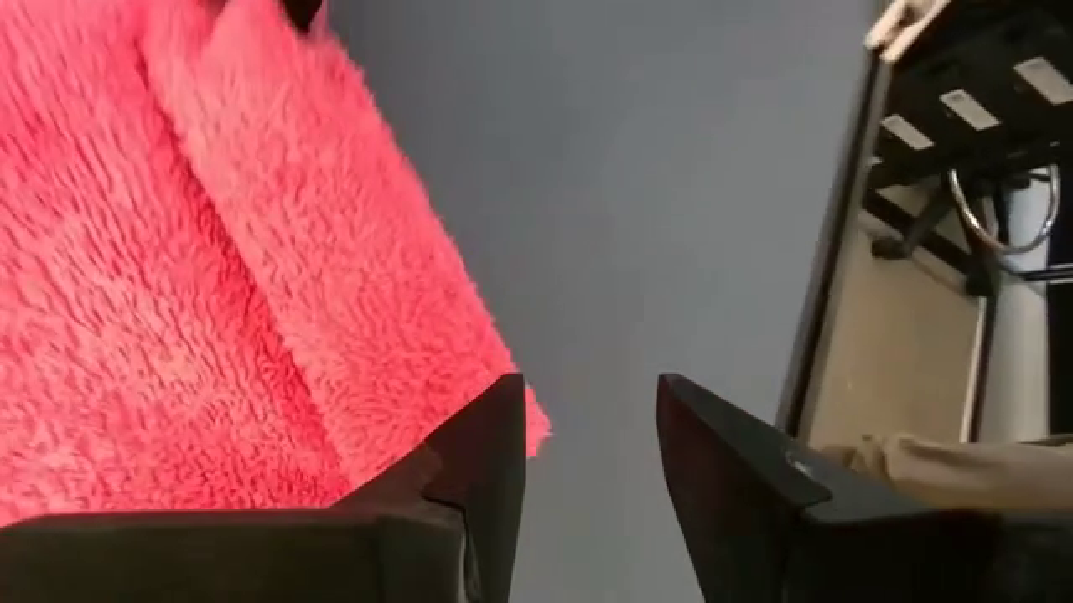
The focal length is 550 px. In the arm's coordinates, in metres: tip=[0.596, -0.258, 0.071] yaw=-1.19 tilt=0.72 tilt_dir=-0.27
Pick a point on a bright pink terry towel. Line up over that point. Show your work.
Bright pink terry towel: pixel (247, 329)
Where the gripper would land: (487, 406)
Gap right in the picture: about -0.064 m
Gap up in the picture: about 0.018 m
Picture right, in the arm's axes = (cos(yaw), sin(yaw)) = (cos(-1.19), sin(-1.19)) = (0.372, -0.928)
Picture up, in the arm's axes = (-sin(yaw), cos(yaw)) = (0.928, 0.372)
Move = gap right * picture right + gap up * picture up = -0.064 * (0.372, -0.928) + 0.018 * (0.928, 0.372) = (-0.007, 0.066) m
Target = tip + move = (0.596, -0.258) + (-0.007, 0.066) = (0.589, -0.192) m
Length of the move = sqrt((-0.007)^2 + 0.066^2) = 0.066 m
Lined up already (within 0.02 m)? 0.066 >= 0.02, so no
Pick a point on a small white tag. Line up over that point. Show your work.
Small white tag: pixel (956, 99)
Where the gripper would land: (487, 406)
Gap right in the picture: about 0.344 m
Gap up in the picture: about 0.210 m
Picture right, in the arm's axes = (cos(yaw), sin(yaw)) = (cos(-1.19), sin(-1.19)) = (0.372, -0.928)
Picture up, in the arm's axes = (-sin(yaw), cos(yaw)) = (0.928, 0.372)
Move = gap right * picture right + gap up * picture up = 0.344 * (0.372, -0.928) + 0.210 * (0.928, 0.372) = (0.323, -0.241) m
Target = tip + move = (0.596, -0.258) + (0.323, -0.241) = (0.919, -0.499) m
Length of the move = sqrt(0.323^2 + (-0.241)^2) = 0.403 m
Lined up already (within 0.02 m)? 0.403 >= 0.02, so no
